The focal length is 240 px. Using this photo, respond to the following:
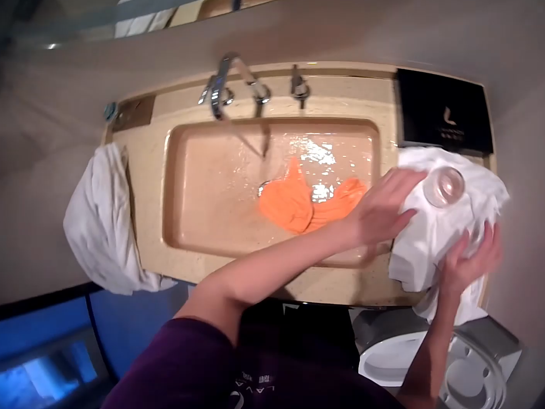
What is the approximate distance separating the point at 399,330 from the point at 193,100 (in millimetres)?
1567

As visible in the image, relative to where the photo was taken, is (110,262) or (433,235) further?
(110,262)

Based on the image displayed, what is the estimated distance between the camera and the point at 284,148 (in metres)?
0.650

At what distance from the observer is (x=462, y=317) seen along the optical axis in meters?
0.400

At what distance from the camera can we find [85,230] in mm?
522

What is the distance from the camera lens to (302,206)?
0.612 metres

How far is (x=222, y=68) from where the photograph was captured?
14.04 inches

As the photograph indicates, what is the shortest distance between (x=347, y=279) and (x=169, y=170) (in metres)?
0.582

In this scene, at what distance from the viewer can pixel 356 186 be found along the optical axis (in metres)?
0.593

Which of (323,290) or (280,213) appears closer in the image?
(323,290)

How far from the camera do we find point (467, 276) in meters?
0.297

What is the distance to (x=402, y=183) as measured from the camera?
32.8 cm

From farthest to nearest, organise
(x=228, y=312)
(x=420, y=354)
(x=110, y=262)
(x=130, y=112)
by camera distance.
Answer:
1. (x=130, y=112)
2. (x=110, y=262)
3. (x=420, y=354)
4. (x=228, y=312)

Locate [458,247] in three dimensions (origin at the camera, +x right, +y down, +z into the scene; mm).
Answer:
(344, 82, 338)

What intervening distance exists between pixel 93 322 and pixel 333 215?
275.6cm

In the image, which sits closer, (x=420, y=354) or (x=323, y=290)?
(x=420, y=354)

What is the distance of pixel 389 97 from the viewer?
1.560ft

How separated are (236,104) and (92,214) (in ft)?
1.672

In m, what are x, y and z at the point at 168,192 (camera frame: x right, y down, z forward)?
(-0.325, -0.036, 0.694)

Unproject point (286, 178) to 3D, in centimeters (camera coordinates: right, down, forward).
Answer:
(3.8, -7.1, 64.4)

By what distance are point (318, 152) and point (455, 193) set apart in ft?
1.212

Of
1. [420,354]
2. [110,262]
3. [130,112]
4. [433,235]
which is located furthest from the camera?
[130,112]

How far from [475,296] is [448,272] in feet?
0.696
